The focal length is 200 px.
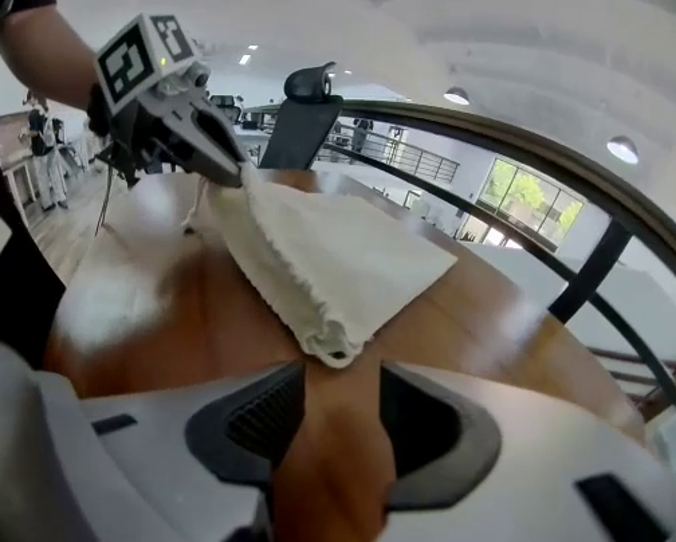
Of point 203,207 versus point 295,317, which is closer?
point 295,317

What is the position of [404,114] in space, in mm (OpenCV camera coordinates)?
(218, -509, 538)

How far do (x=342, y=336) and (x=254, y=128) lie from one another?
222.9cm

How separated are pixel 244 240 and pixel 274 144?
97.3cm

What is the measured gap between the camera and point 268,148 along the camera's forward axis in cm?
93.8

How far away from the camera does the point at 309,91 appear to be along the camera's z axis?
67.2cm

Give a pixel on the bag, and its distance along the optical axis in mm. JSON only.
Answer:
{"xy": [329, 340], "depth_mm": 145}

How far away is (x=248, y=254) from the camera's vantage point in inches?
7.25

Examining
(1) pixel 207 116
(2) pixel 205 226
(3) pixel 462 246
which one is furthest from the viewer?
(3) pixel 462 246

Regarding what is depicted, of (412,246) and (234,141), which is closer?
(234,141)

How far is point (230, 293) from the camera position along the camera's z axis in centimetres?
17.4

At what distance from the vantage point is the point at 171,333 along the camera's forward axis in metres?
0.128

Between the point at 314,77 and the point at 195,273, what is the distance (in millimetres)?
923

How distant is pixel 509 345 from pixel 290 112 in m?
1.136

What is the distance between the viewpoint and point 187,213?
26.6 centimetres

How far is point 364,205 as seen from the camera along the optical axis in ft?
1.292

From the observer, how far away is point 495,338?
0.188 meters

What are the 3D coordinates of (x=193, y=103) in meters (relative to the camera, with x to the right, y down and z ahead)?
(-0.152, -0.172, 0.145)
